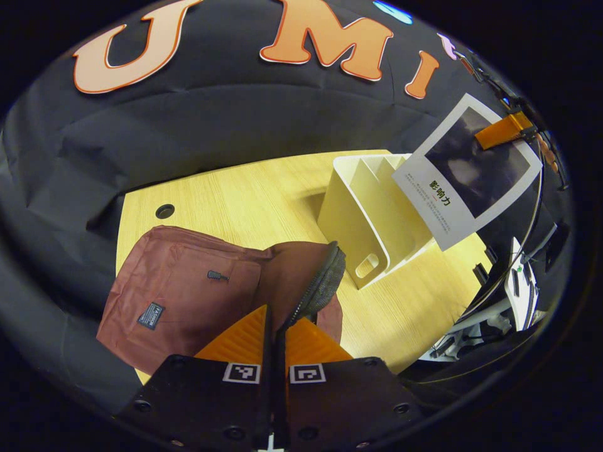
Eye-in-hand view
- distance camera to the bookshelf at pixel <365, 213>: 13.9 inches.
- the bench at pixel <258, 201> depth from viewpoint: 21.5 inches.
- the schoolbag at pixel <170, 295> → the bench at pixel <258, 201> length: 14.5 inches.
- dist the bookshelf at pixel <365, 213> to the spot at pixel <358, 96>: 18.4 inches.
